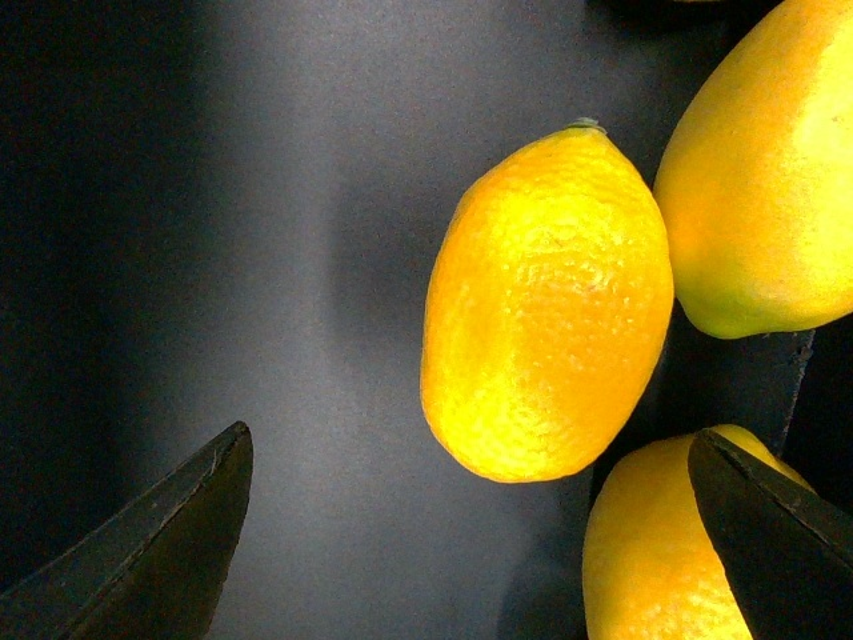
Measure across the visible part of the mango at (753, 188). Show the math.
True span ~ 6.4 cm
Edges: (753, 30), (753, 335)
Apparent span = 335 - 30 = 305 px
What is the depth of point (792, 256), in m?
0.101
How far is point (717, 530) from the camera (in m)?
0.092
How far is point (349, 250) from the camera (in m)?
0.157
